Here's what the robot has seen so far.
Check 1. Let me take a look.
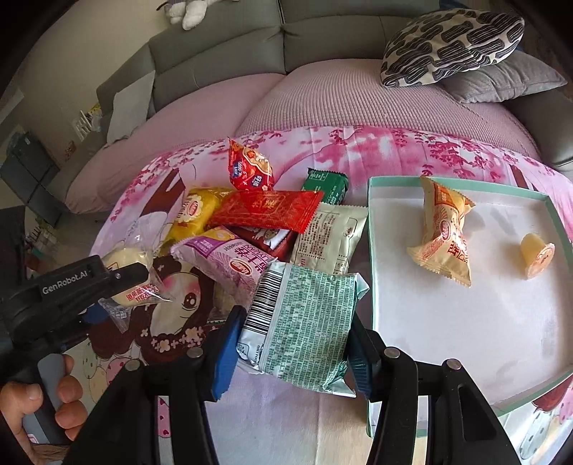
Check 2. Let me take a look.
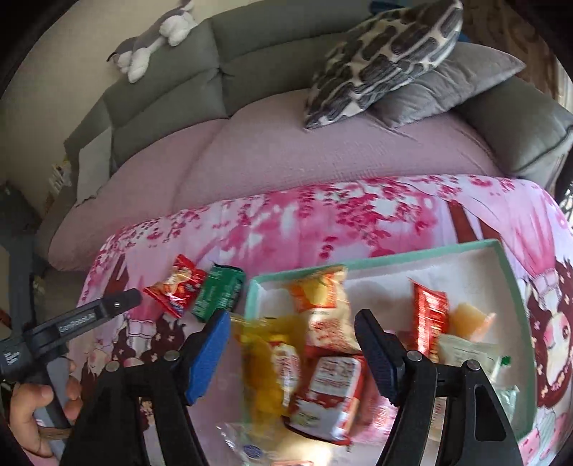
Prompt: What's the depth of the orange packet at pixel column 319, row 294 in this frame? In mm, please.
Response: 189

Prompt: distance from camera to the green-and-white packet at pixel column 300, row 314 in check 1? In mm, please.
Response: 100

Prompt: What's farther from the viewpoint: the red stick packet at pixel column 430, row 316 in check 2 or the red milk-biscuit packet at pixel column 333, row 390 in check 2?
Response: red stick packet

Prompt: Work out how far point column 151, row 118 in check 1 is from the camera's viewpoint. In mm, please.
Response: 755

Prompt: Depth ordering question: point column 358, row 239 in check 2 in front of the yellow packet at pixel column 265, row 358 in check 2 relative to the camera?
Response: No.

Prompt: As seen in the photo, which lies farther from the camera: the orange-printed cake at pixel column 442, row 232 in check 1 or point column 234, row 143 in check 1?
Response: point column 234, row 143 in check 1

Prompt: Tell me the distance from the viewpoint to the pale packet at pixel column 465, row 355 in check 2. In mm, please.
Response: 121

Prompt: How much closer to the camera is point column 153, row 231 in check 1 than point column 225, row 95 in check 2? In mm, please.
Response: 413

